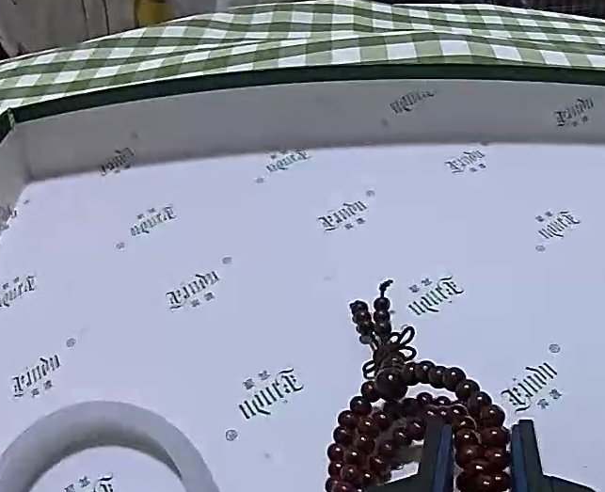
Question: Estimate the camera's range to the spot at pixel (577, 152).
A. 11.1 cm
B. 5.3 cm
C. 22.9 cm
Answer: C. 22.9 cm

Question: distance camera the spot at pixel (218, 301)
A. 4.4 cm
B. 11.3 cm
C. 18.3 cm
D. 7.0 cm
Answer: C. 18.3 cm

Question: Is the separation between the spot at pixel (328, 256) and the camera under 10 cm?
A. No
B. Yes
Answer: A. No

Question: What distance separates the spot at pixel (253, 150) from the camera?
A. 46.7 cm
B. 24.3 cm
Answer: B. 24.3 cm

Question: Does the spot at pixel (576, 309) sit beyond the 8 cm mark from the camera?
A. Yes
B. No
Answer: A. Yes

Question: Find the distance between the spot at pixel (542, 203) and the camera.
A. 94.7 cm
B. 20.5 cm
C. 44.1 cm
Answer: B. 20.5 cm

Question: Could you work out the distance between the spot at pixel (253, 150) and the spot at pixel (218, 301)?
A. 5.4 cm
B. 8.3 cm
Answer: B. 8.3 cm

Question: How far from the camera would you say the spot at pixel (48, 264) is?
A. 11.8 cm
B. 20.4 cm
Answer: B. 20.4 cm

